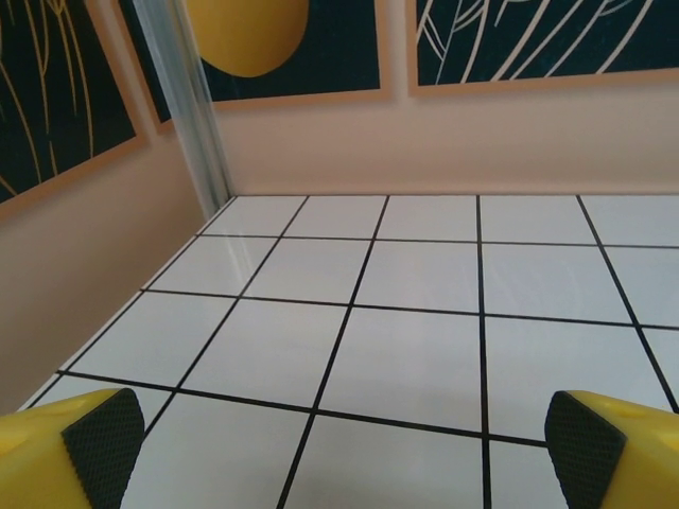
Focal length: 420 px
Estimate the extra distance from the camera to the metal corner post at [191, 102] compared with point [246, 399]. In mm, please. 229 mm
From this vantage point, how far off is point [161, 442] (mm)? 252 mm
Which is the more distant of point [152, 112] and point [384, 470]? Point [152, 112]
